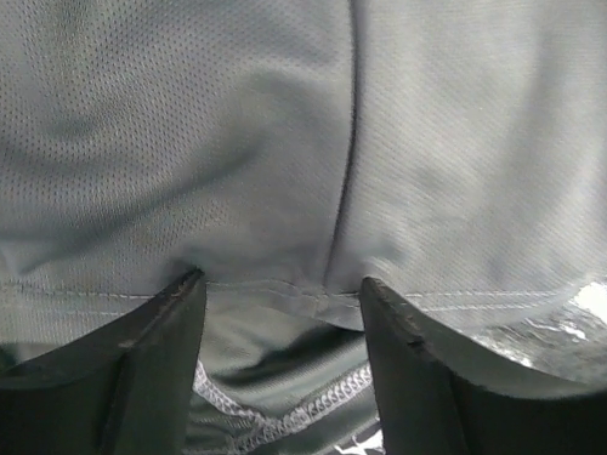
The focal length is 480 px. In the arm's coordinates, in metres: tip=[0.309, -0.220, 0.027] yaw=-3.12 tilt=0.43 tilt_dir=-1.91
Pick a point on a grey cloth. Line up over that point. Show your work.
Grey cloth: pixel (296, 115)
Going straight down, the gripper lands at: (277, 268)
Offset right in the image ≈ 0.004 m
Offset up in the image ≈ 0.053 m
Image right, in the arm's axes = (cos(yaw), sin(yaw)) = (cos(-3.12), sin(-3.12)) = (-1.000, -0.022)
Image up, in the arm's axes = (-sin(yaw), cos(yaw)) = (0.022, -1.000)
Move = offset right × image right + offset up × image up = 0.004 × (-1.000, -0.022) + 0.053 × (0.022, -1.000) = (-0.003, -0.053) m
New position = tip + move = (0.309, -0.220) + (-0.003, -0.053) = (0.306, -0.273) m
Length of the move = √((-0.003)² + (-0.053)²) = 0.053 m
Lined up already (within 0.02 m)? 0.053 ≥ 0.02, so no
